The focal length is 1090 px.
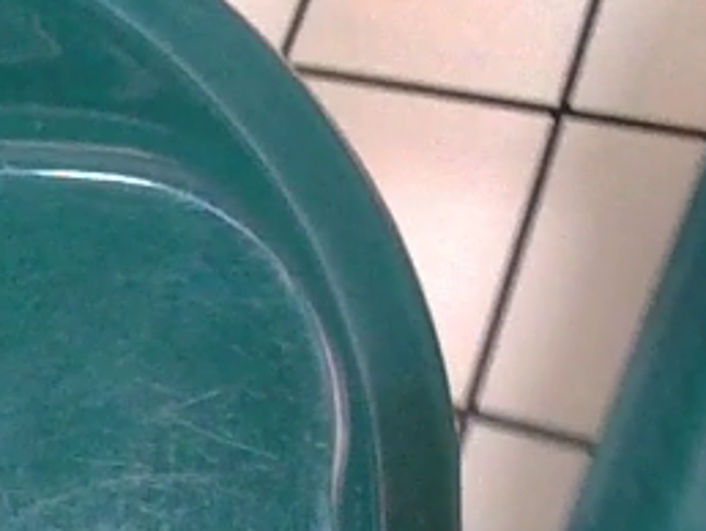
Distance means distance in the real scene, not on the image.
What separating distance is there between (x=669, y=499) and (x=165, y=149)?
0.21 m

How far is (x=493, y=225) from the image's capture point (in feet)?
1.09

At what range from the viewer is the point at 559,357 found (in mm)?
310

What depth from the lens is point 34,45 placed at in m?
0.11

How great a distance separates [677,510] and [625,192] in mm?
96

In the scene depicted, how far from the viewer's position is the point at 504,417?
0.31 meters

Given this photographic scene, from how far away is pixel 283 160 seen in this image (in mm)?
82

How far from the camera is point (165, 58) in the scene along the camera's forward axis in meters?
0.09

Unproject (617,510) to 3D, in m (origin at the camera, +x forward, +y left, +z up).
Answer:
(0.260, -0.065, -0.060)

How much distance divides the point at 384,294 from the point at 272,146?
1.4cm

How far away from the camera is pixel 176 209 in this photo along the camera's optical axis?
127mm

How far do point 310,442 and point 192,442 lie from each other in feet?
0.05

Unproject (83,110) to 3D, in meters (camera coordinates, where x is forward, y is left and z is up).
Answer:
(0.121, 0.029, 0.017)

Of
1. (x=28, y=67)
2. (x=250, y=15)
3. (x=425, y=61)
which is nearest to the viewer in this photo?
(x=28, y=67)

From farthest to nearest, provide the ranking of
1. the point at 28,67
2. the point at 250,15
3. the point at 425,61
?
1. the point at 250,15
2. the point at 425,61
3. the point at 28,67

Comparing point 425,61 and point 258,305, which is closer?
point 258,305

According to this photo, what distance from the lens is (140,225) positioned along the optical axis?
12.7 centimetres

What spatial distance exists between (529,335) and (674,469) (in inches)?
2.25

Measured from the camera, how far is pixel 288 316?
125 mm

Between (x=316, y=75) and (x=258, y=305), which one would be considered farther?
(x=316, y=75)

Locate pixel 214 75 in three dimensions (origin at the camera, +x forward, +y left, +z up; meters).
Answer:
(0.084, 0.010, 0.014)

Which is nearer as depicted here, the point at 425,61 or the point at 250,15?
the point at 425,61

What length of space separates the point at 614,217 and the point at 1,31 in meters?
0.24
